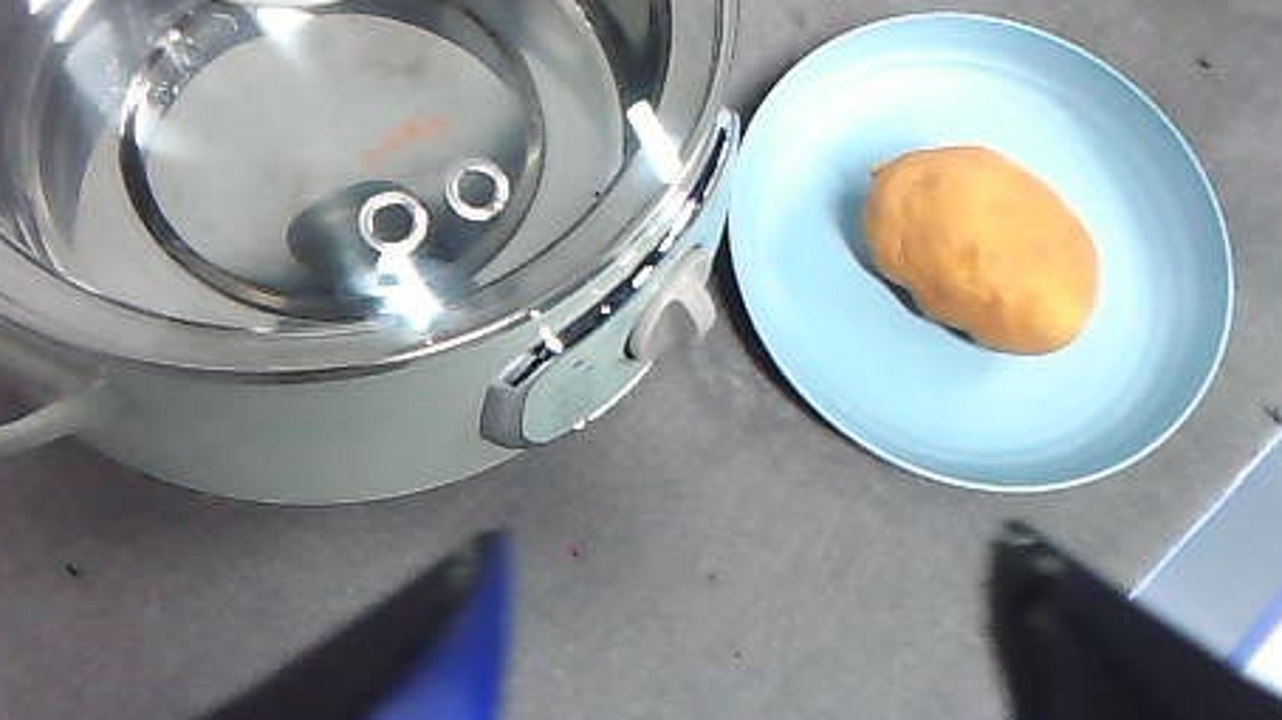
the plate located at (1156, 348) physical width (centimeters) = 19.9
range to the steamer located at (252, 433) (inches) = 13.3
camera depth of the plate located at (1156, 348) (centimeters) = 49.5
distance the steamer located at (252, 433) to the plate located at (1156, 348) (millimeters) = 328
